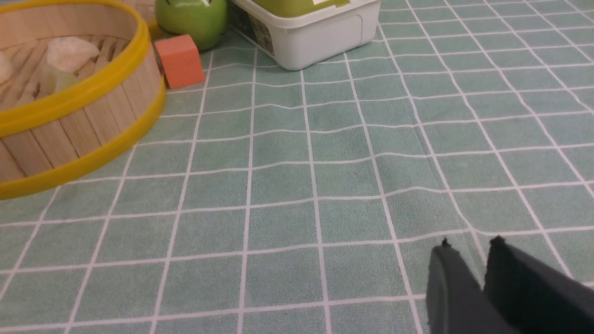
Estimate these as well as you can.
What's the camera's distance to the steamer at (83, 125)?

Somewhere near 0.310 m.

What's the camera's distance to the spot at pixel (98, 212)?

Somewhere near 0.298 m.

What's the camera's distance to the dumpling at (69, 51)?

Somewhere near 0.381 m.

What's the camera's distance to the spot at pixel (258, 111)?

Somewhere near 0.378 m.

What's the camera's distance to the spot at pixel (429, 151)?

Somewhere near 0.326 m.

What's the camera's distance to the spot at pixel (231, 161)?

Somewhere near 0.331 m.

